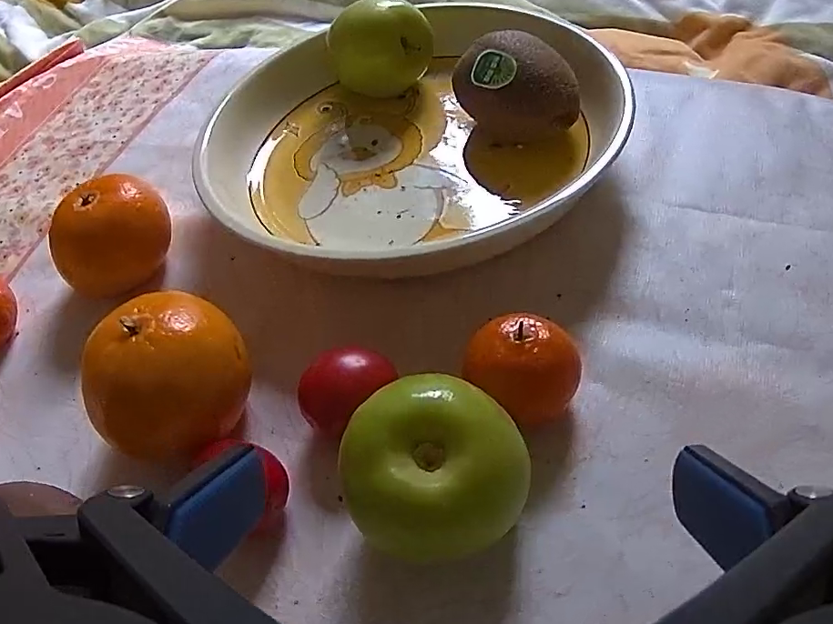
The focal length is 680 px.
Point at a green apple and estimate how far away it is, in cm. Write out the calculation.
Location: (431, 457)
Opposite edges: (416, 375), (453, 558)
Apparent size = sqrt((453 - 416)^2 + (558 - 375)^2) = 187 px
Real size ≈ 5.0 cm
Depth = focal length * real size / apparent size = 680 * 5.0 / 187 = 18.2 cm
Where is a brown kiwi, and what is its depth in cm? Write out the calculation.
Location: (517, 87)
Opposite edges: (469, 113), (565, 60)
Apparent size = sqrt((565 - 469)^2 + (113 - 60)^2) = 110 px
Real size ≈ 4.9 cm
Depth = focal length * real size / apparent size = 680 * 4.9 / 110 = 30.3 cm
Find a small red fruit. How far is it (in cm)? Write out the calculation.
Location: (340, 378)
Opposite edges: (306, 419), (373, 351)
Apparent size = sqrt((373 - 306)^2 + (419 - 351)^2) = 95 px
Real size ≈ 3.2 cm
Depth = focal length * real size / apparent size = 680 * 3.2 / 95 = 22.9 cm
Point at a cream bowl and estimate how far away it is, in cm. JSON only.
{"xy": [299, 71], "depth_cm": 34.8}
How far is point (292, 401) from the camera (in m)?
0.238
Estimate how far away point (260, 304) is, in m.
0.271
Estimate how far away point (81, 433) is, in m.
0.236
